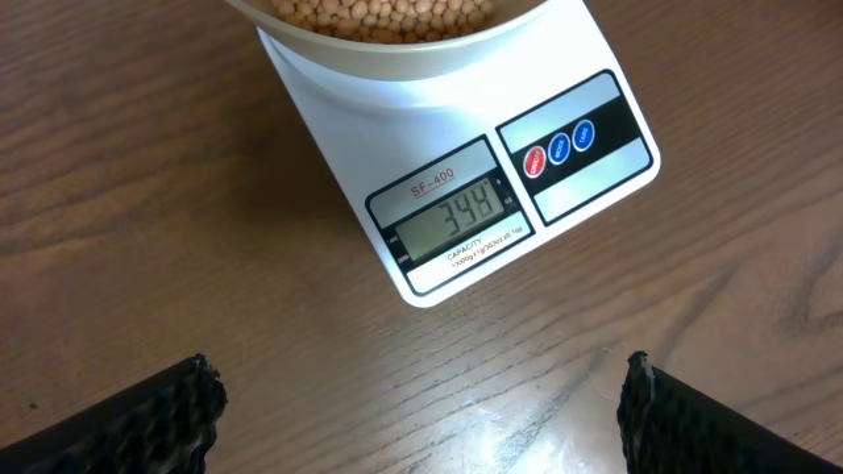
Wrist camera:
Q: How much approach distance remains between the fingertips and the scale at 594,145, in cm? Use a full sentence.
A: The fingertips would draw level with the scale at 594,145 after a forward move of 14.6 cm.
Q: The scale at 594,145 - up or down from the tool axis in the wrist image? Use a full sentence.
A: Pointing the TCP at the scale at 594,145 means moving it in the image up.
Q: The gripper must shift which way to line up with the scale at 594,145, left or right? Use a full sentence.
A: Relative to my fingers, the scale at 594,145 is on my right.
